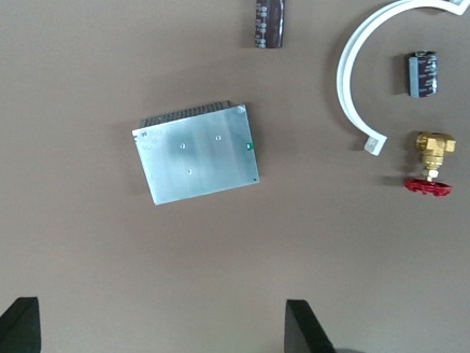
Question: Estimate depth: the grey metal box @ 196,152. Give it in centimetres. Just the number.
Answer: 48.2

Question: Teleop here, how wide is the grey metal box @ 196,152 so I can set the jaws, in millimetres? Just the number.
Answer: 130

